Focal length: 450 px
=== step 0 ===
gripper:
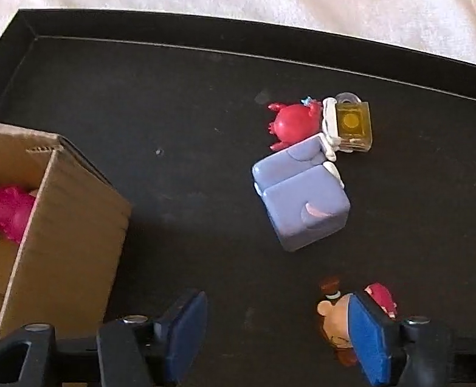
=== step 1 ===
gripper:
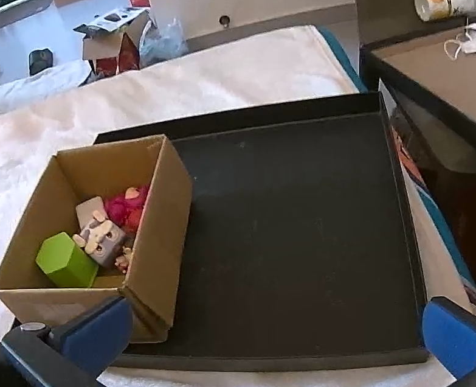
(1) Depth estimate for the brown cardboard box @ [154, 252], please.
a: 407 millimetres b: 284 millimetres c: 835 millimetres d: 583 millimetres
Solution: a: 407 millimetres
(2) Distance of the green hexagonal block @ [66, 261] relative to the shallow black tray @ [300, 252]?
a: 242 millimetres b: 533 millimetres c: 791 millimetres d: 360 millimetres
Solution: a: 242 millimetres
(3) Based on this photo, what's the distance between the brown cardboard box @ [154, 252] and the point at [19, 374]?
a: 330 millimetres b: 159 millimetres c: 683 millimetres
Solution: a: 330 millimetres
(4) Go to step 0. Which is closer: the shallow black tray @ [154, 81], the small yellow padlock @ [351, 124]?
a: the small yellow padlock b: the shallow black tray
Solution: a: the small yellow padlock
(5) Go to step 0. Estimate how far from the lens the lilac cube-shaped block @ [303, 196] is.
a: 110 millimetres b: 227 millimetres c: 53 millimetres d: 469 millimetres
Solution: b: 227 millimetres
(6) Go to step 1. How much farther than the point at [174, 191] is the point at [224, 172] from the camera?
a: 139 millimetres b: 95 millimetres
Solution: b: 95 millimetres
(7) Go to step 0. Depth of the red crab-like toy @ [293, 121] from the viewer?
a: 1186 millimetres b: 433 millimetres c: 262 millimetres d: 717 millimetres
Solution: c: 262 millimetres
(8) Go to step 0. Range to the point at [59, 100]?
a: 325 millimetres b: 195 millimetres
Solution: a: 325 millimetres
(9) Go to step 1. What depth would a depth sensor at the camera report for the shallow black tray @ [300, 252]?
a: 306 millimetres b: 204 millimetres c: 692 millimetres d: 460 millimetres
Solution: d: 460 millimetres
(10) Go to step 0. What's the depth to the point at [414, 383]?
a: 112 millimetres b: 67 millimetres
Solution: b: 67 millimetres
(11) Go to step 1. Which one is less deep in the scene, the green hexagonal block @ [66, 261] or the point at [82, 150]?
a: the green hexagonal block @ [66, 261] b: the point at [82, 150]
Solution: a: the green hexagonal block @ [66, 261]
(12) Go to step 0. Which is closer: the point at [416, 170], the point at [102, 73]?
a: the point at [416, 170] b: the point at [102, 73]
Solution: a: the point at [416, 170]
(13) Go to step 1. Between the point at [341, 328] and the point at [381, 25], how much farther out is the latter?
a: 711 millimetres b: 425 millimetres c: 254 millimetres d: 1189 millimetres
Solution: b: 425 millimetres
